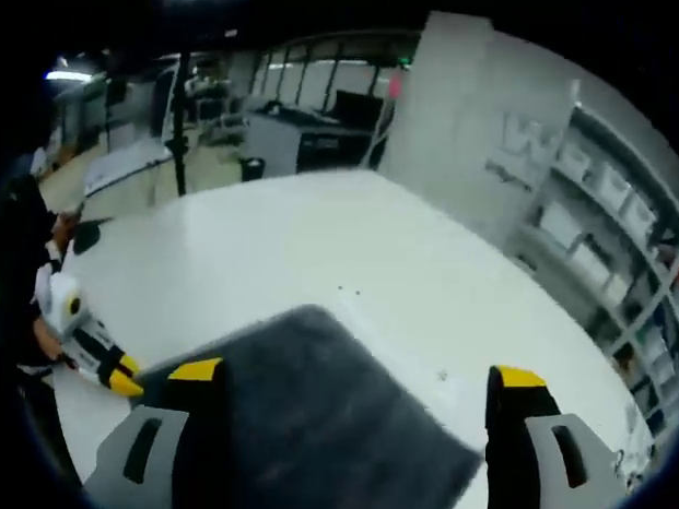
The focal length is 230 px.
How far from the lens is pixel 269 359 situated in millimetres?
269

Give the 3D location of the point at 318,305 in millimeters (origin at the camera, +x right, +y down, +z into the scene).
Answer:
(-33, 80, 360)

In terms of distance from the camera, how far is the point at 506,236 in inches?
77.14

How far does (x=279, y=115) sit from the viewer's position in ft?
7.464

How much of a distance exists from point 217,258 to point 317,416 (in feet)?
1.050

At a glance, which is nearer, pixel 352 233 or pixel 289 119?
pixel 352 233

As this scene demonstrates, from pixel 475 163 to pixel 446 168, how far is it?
0.330 metres

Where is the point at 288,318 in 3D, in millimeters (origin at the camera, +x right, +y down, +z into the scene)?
(-76, 94, 326)

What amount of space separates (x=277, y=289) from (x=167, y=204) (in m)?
0.426

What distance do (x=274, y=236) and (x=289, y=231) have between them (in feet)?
0.125

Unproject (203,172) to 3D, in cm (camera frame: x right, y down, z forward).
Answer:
(-172.6, -105.4, 244.2)

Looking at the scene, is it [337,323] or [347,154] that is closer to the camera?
[337,323]

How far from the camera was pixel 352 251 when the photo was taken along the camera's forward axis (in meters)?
0.492

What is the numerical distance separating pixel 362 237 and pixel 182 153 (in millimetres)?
654

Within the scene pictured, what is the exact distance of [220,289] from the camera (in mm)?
340

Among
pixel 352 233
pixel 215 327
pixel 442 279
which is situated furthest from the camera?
pixel 352 233

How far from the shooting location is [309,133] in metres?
1.984

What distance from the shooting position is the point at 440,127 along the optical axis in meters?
2.024

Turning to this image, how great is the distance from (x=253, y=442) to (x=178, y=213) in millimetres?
520

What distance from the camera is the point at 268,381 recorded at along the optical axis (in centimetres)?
24.4

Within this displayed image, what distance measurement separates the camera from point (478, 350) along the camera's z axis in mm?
342

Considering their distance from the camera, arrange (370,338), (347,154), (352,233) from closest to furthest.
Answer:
(370,338), (352,233), (347,154)

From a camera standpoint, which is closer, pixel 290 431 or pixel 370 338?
pixel 290 431
